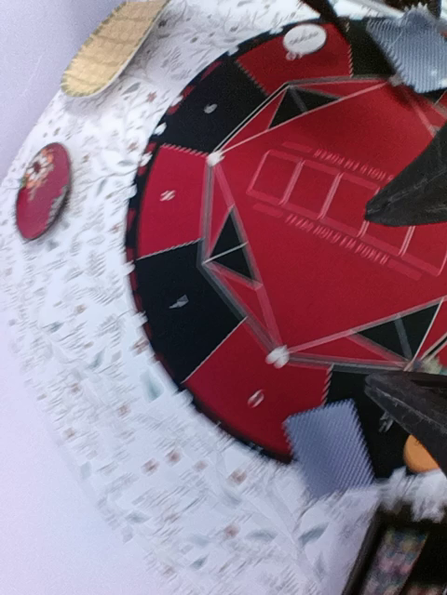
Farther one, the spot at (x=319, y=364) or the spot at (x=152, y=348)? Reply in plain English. Between the spot at (x=319, y=364) and the spot at (x=152, y=348), the greater distance from the camera belongs to the spot at (x=152, y=348).
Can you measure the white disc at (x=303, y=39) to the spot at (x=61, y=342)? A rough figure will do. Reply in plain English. The direct distance between the white disc at (x=303, y=39) and the spot at (x=61, y=342) works out to 482 mm.
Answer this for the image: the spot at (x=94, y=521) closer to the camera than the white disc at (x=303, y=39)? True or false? False.
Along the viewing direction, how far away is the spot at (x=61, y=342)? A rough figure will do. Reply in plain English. From the look of it, the spot at (x=61, y=342) is 397 mm from the camera.
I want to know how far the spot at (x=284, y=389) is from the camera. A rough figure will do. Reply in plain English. The camera sees the spot at (x=284, y=389) at a depth of 264 mm.
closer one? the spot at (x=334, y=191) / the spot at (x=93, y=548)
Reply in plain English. Between the spot at (x=93, y=548) and the spot at (x=334, y=191), the nearer to the camera turns out to be the spot at (x=334, y=191).
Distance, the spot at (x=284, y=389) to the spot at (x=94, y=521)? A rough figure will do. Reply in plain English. From the spot at (x=284, y=389) to the spot at (x=94, y=521) it is 334 mm.
